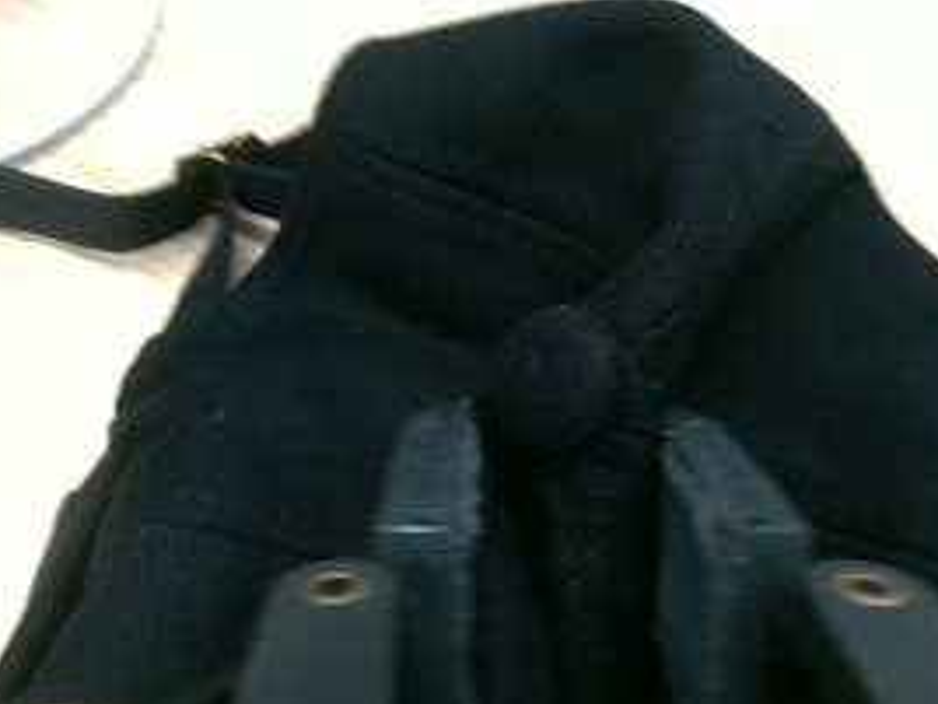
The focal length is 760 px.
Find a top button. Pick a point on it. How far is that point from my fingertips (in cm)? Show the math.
Where the fingertips would meet: pixel (548, 460), depth ≈ 11.2 cm
Top button: pixel (558, 373), depth ≈ 9.6 cm
Ahead = object depth − fingertip depth = 9.6 − 11.2 = -1.6 cm
Right of the fingertips ≈ 0.0 cm
Down from the fingertips ≈ -1.2 cm
Distance = √(ahead² + right² + down²) = √((-1.6)² + 0.0² + (-1.2)²) = 2.0 cm
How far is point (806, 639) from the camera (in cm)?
6.5
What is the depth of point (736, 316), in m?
0.119
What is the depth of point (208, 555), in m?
0.095
